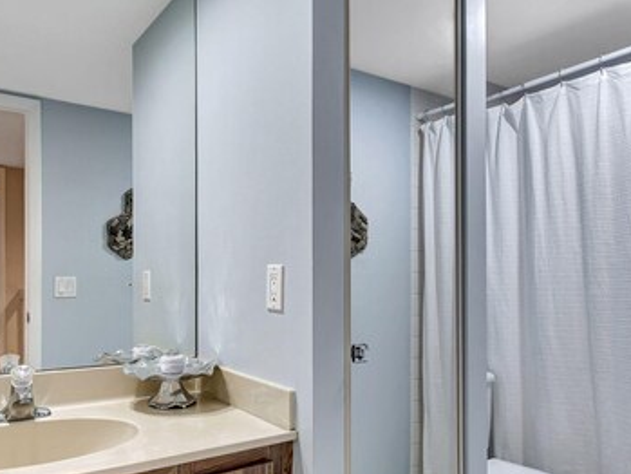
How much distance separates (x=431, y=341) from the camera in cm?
162

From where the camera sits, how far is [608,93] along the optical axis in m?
2.30

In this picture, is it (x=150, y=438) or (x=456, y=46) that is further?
(x=456, y=46)

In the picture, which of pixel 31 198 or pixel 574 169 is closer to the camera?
pixel 31 198

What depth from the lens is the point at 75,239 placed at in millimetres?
1526

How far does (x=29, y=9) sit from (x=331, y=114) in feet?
3.29

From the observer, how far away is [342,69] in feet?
4.38

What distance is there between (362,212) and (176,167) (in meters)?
0.68

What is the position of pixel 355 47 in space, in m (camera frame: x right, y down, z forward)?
(0.10, -0.51, 1.42)

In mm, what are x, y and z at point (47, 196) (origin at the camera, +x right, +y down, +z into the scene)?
(-834, -125, 1492)

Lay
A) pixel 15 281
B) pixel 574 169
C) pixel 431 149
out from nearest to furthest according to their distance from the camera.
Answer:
pixel 15 281 < pixel 431 149 < pixel 574 169

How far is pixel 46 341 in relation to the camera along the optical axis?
4.64ft

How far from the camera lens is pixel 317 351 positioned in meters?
1.22

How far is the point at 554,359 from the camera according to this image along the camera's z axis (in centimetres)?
233

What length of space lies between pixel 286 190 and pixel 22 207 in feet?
2.68

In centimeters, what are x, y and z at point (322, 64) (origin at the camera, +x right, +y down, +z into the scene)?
(1, -43, 129)

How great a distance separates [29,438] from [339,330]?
861 millimetres

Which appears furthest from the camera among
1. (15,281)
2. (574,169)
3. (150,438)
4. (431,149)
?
(574,169)

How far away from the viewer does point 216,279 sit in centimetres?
158

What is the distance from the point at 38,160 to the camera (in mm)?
1492

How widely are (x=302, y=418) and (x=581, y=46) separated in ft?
7.21

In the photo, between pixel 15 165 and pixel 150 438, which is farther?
pixel 15 165

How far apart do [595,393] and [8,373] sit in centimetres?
226
